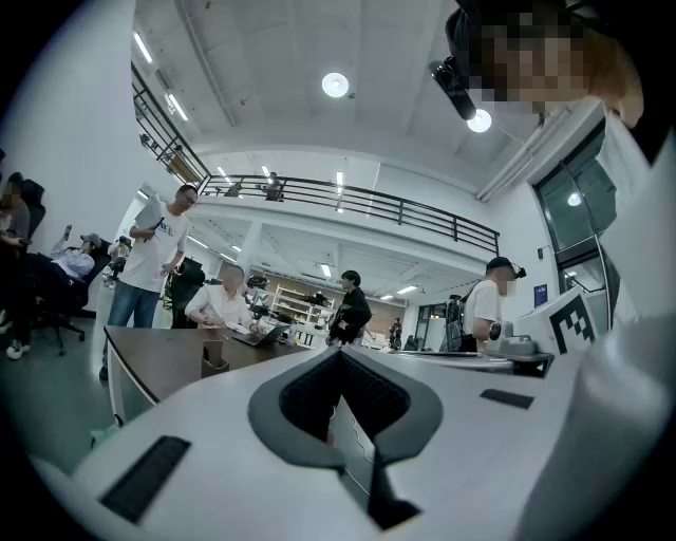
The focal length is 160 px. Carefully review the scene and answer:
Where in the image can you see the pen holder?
[213, 354]

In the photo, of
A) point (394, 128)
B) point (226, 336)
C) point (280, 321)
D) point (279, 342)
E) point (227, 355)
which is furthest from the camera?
point (394, 128)

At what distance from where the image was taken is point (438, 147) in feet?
10.194

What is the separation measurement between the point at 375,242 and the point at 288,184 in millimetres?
2433

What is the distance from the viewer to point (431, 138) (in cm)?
298.8

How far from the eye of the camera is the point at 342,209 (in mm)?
3096

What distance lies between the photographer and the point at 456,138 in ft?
8.817

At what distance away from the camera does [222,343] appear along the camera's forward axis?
47.3cm

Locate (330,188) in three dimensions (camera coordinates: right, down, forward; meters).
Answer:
(-0.173, -1.780, 3.297)

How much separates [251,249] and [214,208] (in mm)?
1594

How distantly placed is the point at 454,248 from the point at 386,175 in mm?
2318

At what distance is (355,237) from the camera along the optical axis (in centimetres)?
269.7

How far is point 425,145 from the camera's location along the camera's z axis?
312.9 centimetres

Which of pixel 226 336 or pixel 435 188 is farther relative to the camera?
pixel 435 188

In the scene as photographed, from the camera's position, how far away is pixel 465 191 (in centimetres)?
327.4

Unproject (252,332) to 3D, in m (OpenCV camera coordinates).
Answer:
(-0.770, 0.576, 1.289)

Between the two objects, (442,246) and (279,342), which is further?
(442,246)

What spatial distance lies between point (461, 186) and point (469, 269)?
237.5 centimetres

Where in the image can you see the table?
(160, 360)
